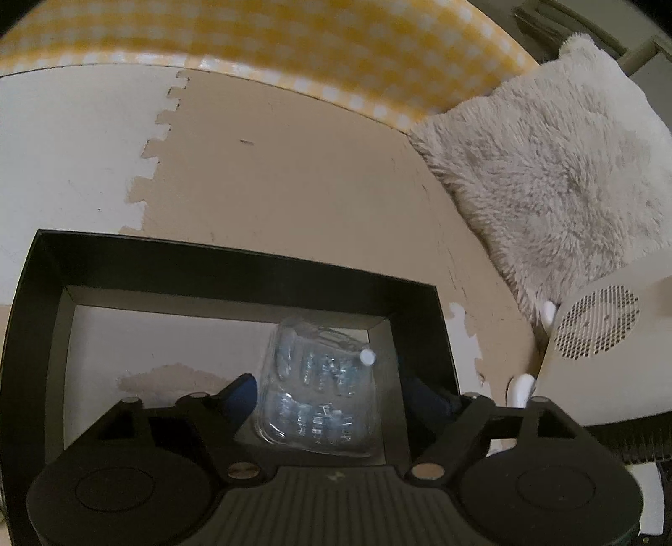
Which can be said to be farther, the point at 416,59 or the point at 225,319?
the point at 416,59

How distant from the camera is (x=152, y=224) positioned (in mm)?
174

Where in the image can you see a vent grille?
(605, 331)

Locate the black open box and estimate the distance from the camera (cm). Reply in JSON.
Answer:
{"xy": [234, 272], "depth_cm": 13.0}

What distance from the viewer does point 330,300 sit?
168 mm

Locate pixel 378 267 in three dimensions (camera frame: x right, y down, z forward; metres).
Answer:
(0.036, -0.032, 0.253)

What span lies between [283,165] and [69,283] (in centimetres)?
19.8

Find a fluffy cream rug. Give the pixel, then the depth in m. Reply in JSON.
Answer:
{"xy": [546, 158], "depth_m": 0.270}

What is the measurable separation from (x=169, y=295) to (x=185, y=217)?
77 millimetres

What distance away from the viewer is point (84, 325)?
12.7 cm

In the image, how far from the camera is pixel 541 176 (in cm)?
27.6

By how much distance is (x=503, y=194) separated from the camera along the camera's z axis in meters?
0.311

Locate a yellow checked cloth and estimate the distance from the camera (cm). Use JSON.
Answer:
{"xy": [273, 45], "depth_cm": 25.3}

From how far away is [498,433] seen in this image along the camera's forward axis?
0.087 meters

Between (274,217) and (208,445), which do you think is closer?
(208,445)

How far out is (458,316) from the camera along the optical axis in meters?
0.280

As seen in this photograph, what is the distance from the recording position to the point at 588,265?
0.282 m

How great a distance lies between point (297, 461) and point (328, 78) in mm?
400

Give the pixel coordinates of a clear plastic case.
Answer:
[317, 389]

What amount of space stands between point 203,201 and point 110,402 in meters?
0.146

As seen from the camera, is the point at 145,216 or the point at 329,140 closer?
the point at 145,216

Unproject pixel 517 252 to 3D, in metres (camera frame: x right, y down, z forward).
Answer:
(0.218, -0.064, 0.323)
